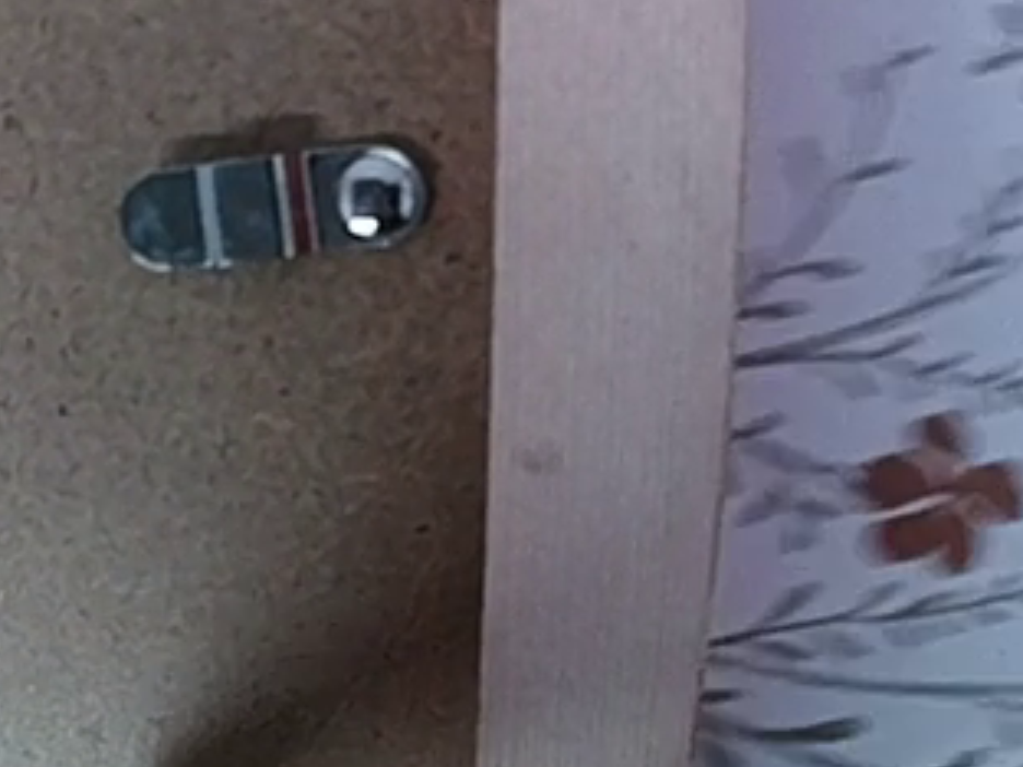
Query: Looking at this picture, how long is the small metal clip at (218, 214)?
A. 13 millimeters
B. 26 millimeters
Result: B. 26 millimeters
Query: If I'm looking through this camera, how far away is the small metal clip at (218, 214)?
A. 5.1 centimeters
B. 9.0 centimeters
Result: B. 9.0 centimeters
